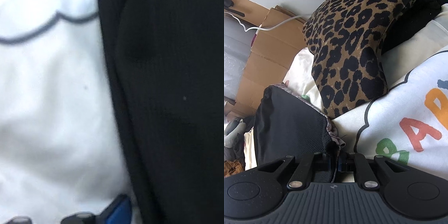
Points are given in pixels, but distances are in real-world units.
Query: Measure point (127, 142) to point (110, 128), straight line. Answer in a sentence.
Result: Measured in 3D, the distance from point (127, 142) to point (110, 128) is 1.2 centimeters.
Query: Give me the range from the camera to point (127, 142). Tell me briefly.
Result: Measured from the camera, point (127, 142) is 14.7 centimeters away.
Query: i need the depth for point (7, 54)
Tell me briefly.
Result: Along the camera's viewing axis, point (7, 54) is 12.4 centimeters out.
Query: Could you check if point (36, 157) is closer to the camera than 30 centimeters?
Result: yes
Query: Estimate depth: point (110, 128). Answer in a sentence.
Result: The estimated depth of point (110, 128) from the camera is 14.5 centimeters.
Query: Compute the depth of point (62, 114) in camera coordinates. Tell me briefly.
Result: Point (62, 114) is at a depth of 13.4 centimeters.
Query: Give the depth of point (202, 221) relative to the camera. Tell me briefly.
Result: The camera depth at point (202, 221) is 16.1 centimeters.
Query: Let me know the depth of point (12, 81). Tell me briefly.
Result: Point (12, 81) sits 12.4 centimeters from the camera.
